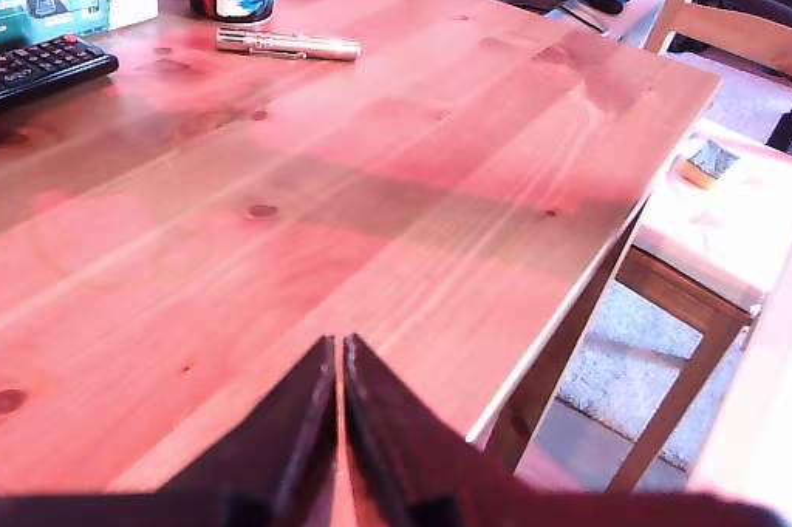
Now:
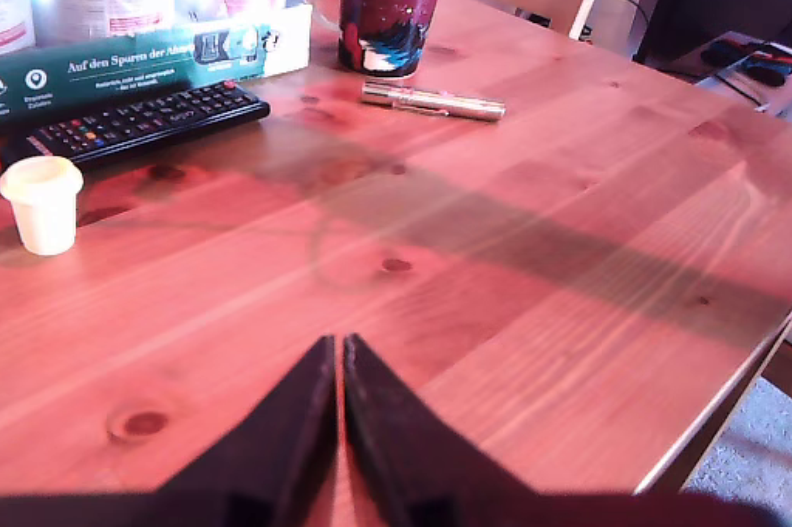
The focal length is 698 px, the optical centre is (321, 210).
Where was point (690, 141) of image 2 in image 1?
[534, 66]
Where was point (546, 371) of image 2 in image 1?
[412, 296]
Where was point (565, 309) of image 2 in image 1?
[427, 236]
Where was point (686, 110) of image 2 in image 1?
[529, 38]
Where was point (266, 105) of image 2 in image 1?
[113, 58]
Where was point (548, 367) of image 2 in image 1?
[413, 291]
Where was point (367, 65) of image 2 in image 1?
[220, 11]
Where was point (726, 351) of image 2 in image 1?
[573, 258]
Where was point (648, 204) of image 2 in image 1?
[499, 129]
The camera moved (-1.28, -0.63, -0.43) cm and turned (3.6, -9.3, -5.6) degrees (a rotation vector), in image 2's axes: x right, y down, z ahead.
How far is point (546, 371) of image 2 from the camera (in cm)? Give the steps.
Same point in image 1: (412, 296)
Lens distortion: small
Without the rotation = (412, 296) rotated by (-3.6, 9.3, 5.6) degrees = (521, 359)
Shift in x = 521 - 546 = -25 px
Pixels from centre = 521 - 321 = 200 px
Depth = (focal length × move right - pixels from centre × move ahead) / shift = (698 × (-1.28) - 200 × (-0.43)) / (-25) = (-893.44 - (-86)) / (-25) = -807.44 / (-25) = 32.3 cm
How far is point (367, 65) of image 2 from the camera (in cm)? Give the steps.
Same point in image 1: (220, 11)
Lens distortion: small
Without the rotation = (220, 11) rotated by (-3.6, 9.3, 5.6) degrees = (352, 56)
Shift in x = 352 - 367 = -15 px
Pixels from centre = 352 - 321 = 31 px
Depth = (focal length × move right - pixels from centre × move ahead) / shift = (698 × (-1.28) - 31 × (-0.43)) / (-15) = (-893.44 - (-13.33)) / (-15) = -880.11 / (-15) = 58.7 cm
